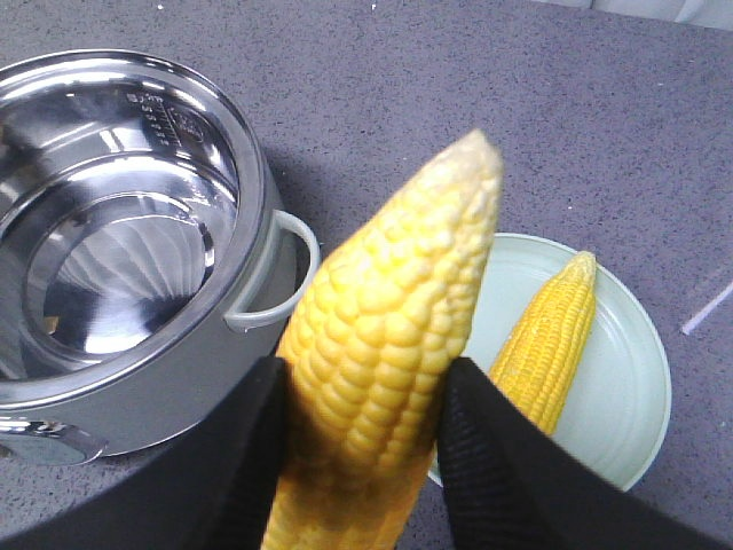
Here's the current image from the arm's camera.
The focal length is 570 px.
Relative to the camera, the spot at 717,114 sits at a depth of 19.9 in.
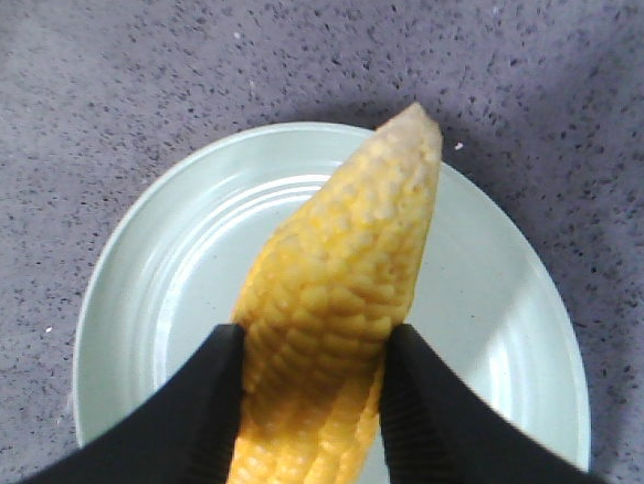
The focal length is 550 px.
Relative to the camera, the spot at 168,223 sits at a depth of 9.0 in.
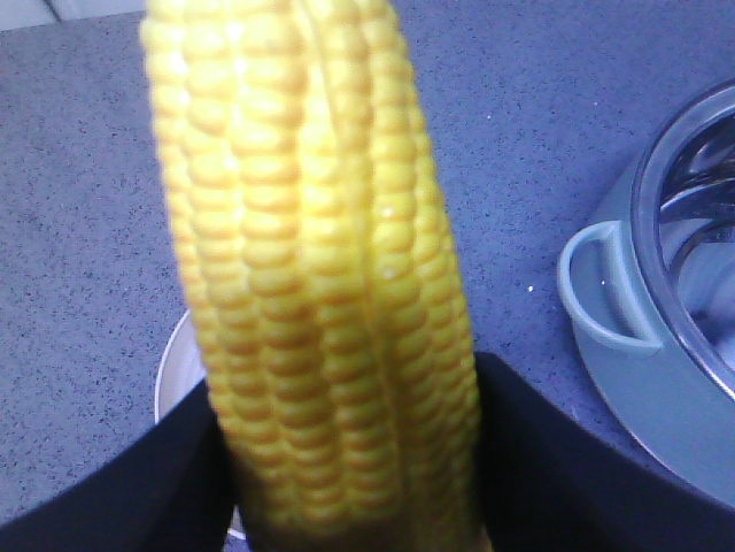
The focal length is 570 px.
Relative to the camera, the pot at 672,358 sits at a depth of 11.2 in.
